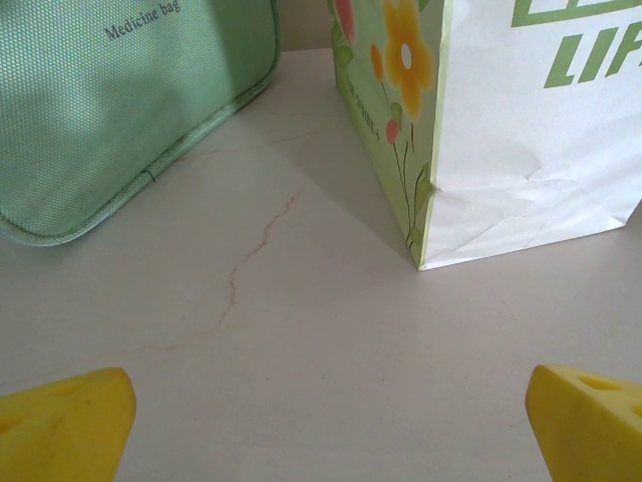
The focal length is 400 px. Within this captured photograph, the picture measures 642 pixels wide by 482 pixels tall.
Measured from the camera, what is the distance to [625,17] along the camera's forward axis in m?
0.11

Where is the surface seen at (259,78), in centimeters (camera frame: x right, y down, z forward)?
(-5.1, -13.3, 32.4)

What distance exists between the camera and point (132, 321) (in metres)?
0.19

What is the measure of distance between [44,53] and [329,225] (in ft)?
0.53

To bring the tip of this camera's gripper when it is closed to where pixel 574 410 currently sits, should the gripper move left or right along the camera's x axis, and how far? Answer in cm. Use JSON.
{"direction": "right", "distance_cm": 4.8}

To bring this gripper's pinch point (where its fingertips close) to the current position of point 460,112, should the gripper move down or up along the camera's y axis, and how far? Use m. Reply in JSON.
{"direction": "up", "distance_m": 0.078}

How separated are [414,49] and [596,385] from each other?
11.3 centimetres

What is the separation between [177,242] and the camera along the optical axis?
0.747 ft

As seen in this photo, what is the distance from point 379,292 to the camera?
0.19m

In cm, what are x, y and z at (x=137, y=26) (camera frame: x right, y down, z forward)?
(-10.3, -11.9, 21.8)

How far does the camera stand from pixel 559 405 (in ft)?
0.27

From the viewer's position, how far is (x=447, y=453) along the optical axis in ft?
0.46

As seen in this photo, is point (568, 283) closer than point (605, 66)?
No

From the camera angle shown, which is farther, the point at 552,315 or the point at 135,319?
the point at 135,319

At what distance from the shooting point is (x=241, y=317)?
7.42 inches

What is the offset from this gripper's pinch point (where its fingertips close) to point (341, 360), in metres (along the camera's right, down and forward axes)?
(0.007, 0.017, 0.075)

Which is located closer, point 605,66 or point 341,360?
point 605,66

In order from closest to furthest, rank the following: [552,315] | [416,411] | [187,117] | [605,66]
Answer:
[605,66], [416,411], [552,315], [187,117]

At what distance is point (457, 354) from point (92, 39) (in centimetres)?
23.4

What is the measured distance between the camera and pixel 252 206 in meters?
0.24

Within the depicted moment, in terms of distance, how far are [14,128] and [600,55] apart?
0.788 ft

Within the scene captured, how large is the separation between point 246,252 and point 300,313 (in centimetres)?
5.2

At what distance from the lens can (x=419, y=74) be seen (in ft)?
0.45

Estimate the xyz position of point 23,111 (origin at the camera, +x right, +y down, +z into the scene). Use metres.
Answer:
(-0.141, -0.061, 0.185)

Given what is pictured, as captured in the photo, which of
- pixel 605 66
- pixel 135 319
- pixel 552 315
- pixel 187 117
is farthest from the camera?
pixel 187 117

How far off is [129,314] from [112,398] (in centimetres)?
12.0

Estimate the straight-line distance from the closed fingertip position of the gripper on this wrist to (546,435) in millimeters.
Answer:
50
